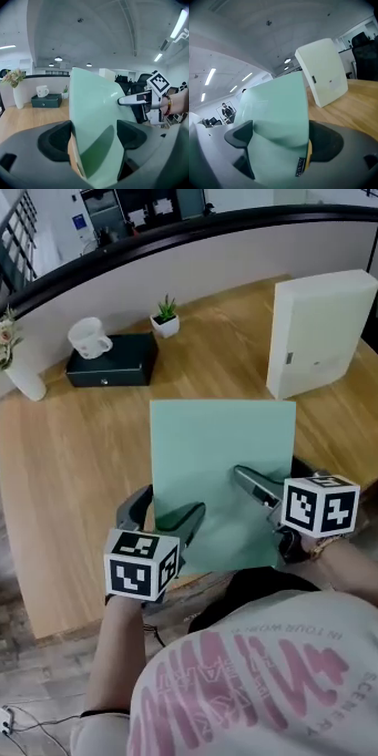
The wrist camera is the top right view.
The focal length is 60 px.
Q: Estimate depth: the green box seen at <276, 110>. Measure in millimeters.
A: 78 millimeters
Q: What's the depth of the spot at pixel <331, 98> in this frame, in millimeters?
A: 252 millimeters
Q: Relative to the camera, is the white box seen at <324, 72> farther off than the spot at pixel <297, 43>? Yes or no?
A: no
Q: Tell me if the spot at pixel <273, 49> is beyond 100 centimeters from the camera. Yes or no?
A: yes
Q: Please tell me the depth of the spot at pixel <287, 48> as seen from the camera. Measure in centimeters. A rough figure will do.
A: 381 centimeters
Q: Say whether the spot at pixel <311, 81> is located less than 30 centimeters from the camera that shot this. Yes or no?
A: yes
